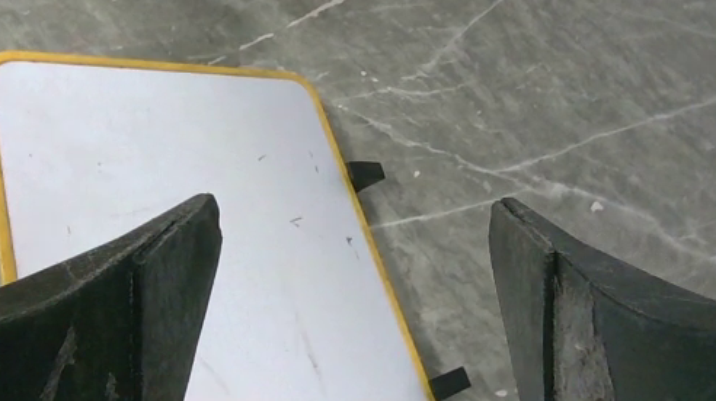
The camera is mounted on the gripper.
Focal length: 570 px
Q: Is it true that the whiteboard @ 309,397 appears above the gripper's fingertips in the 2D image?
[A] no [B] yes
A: [A]
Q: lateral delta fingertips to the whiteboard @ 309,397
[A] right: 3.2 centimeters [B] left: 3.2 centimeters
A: [B]
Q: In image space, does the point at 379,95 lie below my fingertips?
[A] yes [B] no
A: [B]
